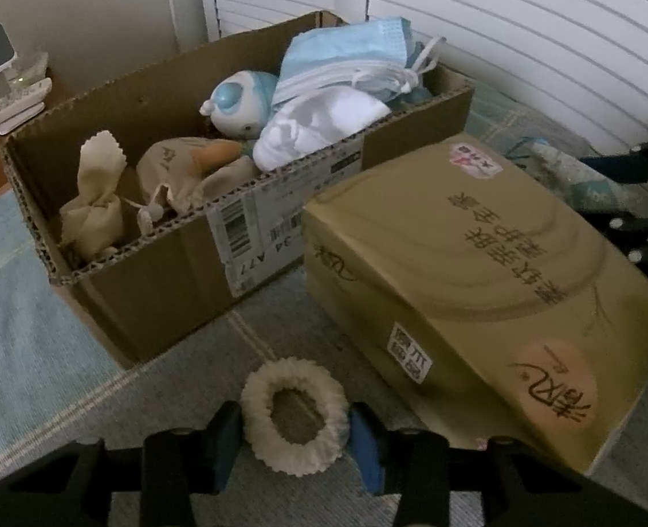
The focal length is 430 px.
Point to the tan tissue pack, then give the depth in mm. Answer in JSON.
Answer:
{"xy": [477, 293], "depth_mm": 125}

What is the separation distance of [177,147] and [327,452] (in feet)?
0.551

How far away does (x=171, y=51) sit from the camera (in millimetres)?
784

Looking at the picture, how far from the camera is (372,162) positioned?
187 mm

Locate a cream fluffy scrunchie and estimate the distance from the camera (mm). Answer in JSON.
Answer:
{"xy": [294, 423], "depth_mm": 154}

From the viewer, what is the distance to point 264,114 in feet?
0.761

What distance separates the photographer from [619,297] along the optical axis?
4.97 inches

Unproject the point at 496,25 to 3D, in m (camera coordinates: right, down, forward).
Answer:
(0.156, -0.215, 0.316)

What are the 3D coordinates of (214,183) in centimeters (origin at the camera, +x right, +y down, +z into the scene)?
(-5.1, -3.8, 19.5)

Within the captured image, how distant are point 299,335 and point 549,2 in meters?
0.325

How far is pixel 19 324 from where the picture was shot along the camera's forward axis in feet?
0.603

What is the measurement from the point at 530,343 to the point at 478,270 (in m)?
0.029

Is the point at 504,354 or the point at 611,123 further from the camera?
the point at 611,123

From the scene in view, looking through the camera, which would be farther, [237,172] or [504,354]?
[237,172]

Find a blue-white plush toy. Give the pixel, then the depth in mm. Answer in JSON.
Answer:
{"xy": [239, 101], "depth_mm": 228}

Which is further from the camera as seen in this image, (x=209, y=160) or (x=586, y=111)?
(x=586, y=111)

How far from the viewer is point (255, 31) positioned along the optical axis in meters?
0.244

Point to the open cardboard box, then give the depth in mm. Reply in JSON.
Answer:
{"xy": [162, 281], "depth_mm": 146}

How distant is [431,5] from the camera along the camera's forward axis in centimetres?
35.4

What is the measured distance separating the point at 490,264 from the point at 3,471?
0.219m

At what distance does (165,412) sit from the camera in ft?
0.523
